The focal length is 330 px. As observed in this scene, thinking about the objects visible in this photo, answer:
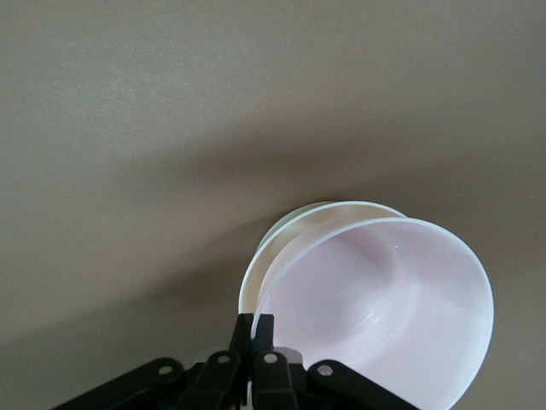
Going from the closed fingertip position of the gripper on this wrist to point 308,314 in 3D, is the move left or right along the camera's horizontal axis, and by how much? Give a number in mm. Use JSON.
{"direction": "right", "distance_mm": 32}

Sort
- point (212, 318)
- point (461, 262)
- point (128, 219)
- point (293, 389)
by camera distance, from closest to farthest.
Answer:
point (293, 389) < point (461, 262) < point (128, 219) < point (212, 318)

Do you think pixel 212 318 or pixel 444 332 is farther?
pixel 212 318

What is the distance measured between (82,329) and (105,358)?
0.086 feet

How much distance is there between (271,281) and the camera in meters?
0.148

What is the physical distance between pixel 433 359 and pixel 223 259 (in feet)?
0.445

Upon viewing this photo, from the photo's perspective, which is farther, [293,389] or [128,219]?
[128,219]

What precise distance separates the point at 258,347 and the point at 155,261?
10.5 cm

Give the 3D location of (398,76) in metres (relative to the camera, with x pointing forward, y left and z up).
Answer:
(0.201, -0.075, 0.081)

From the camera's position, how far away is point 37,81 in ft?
0.561

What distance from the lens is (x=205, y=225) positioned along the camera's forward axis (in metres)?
0.206

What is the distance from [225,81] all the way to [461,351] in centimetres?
19.4

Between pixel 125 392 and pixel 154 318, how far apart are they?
0.127m

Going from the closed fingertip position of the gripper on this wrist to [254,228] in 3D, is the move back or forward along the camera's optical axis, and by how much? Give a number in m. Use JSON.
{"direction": "forward", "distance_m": 0.047}

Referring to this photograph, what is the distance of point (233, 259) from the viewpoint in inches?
8.49

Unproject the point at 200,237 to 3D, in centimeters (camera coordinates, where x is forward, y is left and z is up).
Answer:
(20.8, 4.7, -1.8)

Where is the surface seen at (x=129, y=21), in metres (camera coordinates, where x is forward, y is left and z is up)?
(0.170, 0.076, 0.097)

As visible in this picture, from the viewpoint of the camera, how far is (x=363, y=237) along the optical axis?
0.681 ft

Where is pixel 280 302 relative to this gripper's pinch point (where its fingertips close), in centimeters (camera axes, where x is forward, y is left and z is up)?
(4.5, -1.3, 0.3)

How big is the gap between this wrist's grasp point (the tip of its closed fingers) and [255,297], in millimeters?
32

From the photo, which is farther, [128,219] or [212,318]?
[212,318]

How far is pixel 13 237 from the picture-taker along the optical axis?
0.190 metres

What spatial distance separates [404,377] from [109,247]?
0.624 ft

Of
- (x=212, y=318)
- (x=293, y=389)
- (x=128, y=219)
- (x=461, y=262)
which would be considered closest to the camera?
(x=293, y=389)

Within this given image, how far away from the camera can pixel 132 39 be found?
0.172 m

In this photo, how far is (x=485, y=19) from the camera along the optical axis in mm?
199

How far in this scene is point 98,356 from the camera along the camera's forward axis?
0.719 feet
